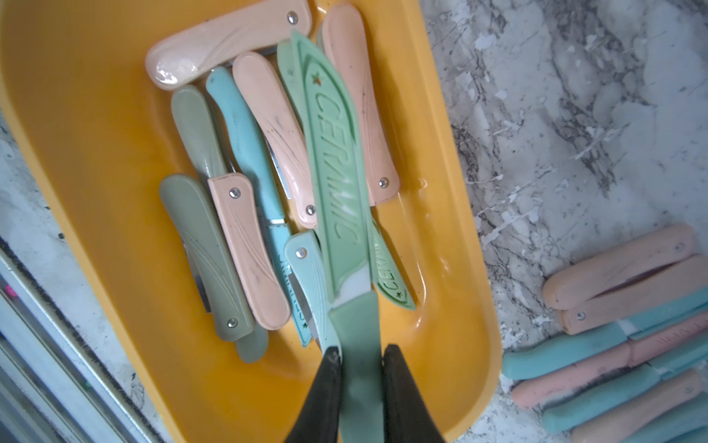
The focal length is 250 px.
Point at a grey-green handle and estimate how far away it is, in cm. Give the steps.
Location: (183, 194)
Endpoints: (175, 174), (242, 336)
Size in pixels = sqrt((242 - 175)**2 + (336 - 174)**2) = 175 px
Physical size ~ 9.5 cm
Depth = focal length * physical size / size in pixels = 250 * 9.5 / 175 = 13.6 cm
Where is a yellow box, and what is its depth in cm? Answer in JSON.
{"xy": [84, 106], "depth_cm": 11.6}
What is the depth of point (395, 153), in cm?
15.2
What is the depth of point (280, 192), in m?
0.156
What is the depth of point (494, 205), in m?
0.167
